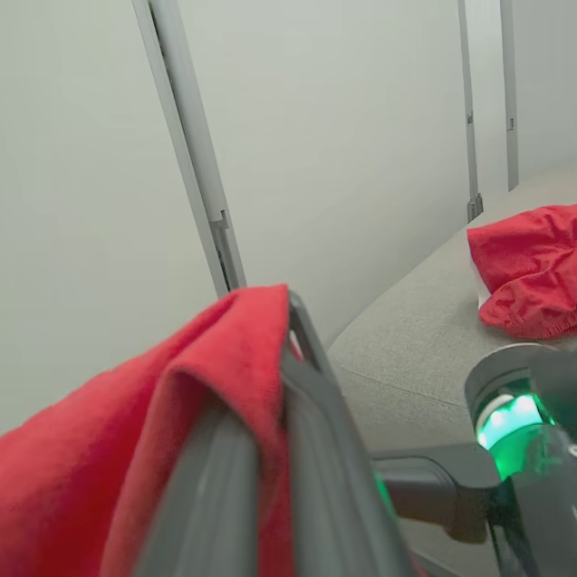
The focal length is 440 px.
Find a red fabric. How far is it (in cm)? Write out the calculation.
Position in the image: (526, 249)
Edges: (535, 209), (554, 337)
Size in the image = √((554 − 535)² + (337 − 209)²) = 129 px
Real size ≈ 14.0 cm
Distance = focal length × real size ÷ size in the image = 440 × 14.0 ÷ 129 = 47.8 cm
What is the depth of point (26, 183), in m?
0.536
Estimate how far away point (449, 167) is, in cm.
142.7
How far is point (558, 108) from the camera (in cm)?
130.9
